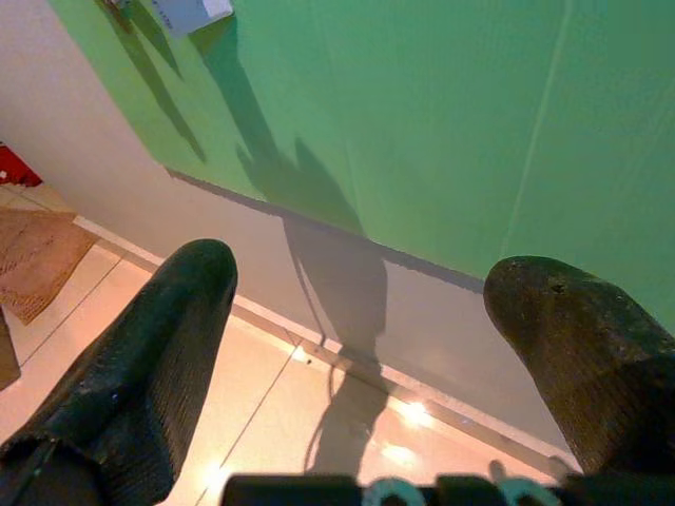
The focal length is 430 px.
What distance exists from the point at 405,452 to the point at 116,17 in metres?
0.713

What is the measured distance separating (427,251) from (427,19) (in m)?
0.185

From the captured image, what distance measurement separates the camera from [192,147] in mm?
425

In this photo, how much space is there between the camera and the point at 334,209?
37.3 cm

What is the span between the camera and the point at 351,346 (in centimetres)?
71.8

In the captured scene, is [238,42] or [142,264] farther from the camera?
[142,264]

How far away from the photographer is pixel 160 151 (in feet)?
1.557

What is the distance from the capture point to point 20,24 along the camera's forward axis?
1.393 feet

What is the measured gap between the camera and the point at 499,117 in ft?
0.713

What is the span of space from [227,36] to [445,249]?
21.6 centimetres

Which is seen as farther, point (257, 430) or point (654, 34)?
point (257, 430)

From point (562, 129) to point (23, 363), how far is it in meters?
1.145

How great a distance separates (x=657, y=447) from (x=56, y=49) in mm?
538

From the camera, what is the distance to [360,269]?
1.506 feet

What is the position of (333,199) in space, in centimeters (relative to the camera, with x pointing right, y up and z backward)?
(0.0, 4.1, -36.2)

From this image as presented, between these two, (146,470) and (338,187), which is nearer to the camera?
(146,470)

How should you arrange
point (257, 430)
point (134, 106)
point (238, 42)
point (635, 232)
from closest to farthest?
point (635, 232) → point (238, 42) → point (134, 106) → point (257, 430)

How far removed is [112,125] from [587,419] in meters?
0.560

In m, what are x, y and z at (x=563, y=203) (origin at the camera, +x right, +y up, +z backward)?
(0.130, 0.025, -0.236)

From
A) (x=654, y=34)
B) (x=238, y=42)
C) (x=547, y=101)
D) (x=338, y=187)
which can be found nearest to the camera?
(x=654, y=34)

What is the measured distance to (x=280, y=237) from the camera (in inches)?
19.98

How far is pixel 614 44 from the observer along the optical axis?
166 mm

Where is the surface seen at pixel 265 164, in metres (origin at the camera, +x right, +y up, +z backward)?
(-0.061, 0.074, -0.378)
